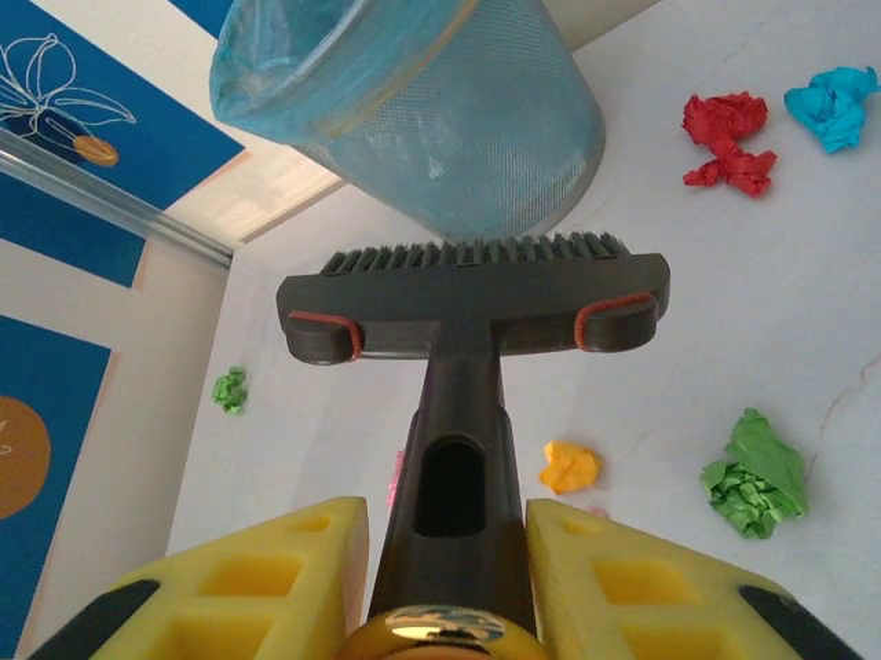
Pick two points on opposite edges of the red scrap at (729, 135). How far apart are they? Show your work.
Real size ≈ 7.2 cm
Endpoints: (729, 95), (729, 183)
Apparent size = 183 - 95 = 88 px
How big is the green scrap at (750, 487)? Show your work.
Real size ≈ 5.7 cm
Endpoints: (722, 515), (790, 448)
Apparent size = √((790 - 722)² + (515 - 448)²) = 95 px
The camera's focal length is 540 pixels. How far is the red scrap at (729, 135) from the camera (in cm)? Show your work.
Distance = focal length · real size / apparent size = 540 · 7.2 / 88 = 44.2 cm
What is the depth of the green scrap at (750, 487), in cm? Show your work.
Distance = focal length · real size / apparent size = 540 · 5.7 / 95 = 32.4 cm
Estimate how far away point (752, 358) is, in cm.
37.0
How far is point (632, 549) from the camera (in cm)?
7.2
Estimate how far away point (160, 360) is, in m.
0.887
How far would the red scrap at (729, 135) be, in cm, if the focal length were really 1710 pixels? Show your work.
Distance = focal length · real size / apparent size = 1710 · 7.2 / 88 = 139.9 cm
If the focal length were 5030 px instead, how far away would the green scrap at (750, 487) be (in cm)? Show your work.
Distance = focal length · real size / apparent size = 5030 · 5.7 / 95 = 301.8 cm
